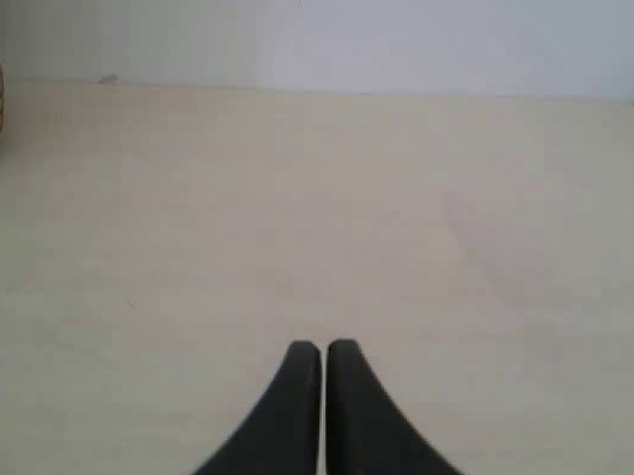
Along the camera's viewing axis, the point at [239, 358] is 353 mm out.
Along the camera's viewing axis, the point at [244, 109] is 630 mm out.
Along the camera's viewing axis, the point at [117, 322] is 374 mm out.
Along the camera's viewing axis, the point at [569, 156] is 572 mm out.
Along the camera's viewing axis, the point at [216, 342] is 363 mm out.
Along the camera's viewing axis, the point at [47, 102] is 622 mm out.
